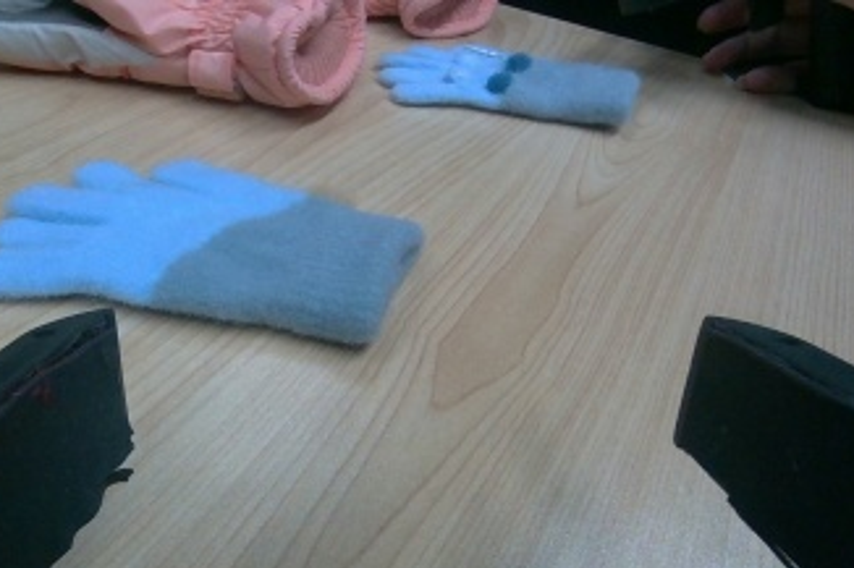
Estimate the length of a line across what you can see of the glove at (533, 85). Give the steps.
Real size ~ 13.2 cm
Opposite edges: (380, 67), (635, 97)
Size in the image = sqrt((635 - 380)**2 + (97 - 67)**2) = 257 px
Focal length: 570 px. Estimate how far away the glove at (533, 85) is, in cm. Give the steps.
Depth = focal length * real size / size in the image = 570 * 13.2 / 257 = 29.3 cm
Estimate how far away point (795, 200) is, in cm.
25.3
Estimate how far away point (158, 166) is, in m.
0.228
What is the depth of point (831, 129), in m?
0.311
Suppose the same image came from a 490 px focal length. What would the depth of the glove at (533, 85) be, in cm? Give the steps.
Depth = focal length * real size / size in the image = 490 * 13.2 / 257 = 25.2 cm
